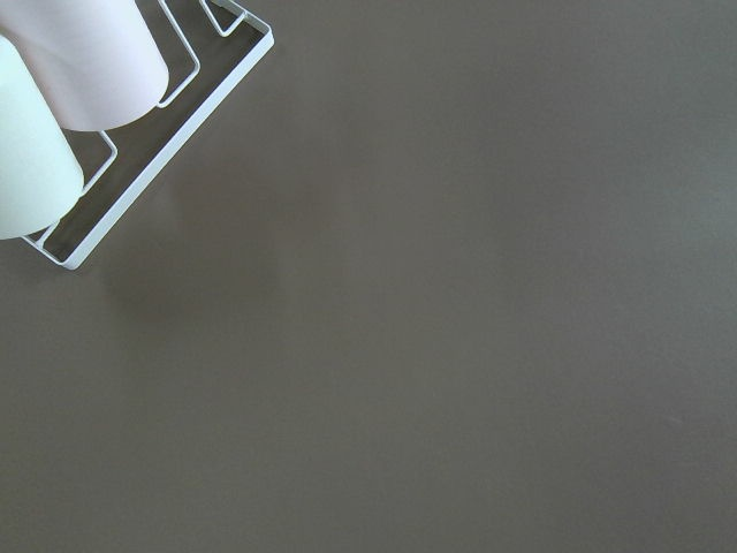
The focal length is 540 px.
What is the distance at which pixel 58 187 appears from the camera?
0.27 m

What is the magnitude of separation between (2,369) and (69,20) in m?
0.23

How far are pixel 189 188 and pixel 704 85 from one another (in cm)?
38.3

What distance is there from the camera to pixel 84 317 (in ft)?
1.17

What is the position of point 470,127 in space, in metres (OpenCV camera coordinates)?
(0.073, -0.110, 0.387)

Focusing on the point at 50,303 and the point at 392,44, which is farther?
the point at 392,44

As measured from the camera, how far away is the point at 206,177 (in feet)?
1.24

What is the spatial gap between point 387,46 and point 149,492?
34.9cm

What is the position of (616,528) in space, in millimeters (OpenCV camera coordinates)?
(151, 151, 325)

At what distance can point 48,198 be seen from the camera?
0.27m

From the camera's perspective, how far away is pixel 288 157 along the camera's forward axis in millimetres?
382

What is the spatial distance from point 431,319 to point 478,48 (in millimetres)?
209

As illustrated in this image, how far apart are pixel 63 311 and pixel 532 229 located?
32.1cm

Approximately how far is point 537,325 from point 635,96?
189 millimetres

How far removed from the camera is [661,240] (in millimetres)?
367

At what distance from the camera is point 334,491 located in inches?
13.01

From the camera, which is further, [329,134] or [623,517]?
[329,134]

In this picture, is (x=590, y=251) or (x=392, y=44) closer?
(x=590, y=251)

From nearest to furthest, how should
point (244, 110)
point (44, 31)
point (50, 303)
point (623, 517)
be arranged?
point (44, 31) → point (623, 517) → point (50, 303) → point (244, 110)

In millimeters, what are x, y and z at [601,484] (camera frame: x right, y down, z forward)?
(144, 127, 331)

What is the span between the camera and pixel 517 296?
358 millimetres

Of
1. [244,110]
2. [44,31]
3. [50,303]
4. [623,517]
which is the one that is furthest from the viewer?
[244,110]

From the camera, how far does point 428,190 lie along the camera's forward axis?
37.6 centimetres
